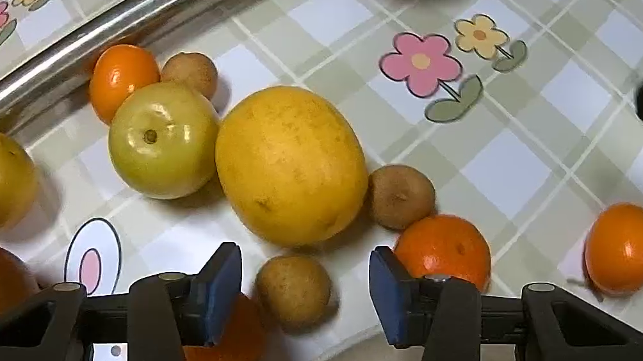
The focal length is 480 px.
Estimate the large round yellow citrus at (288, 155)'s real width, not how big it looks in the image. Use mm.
Approximately 49 mm
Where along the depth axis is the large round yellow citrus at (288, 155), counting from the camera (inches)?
Approximately 6.2 in
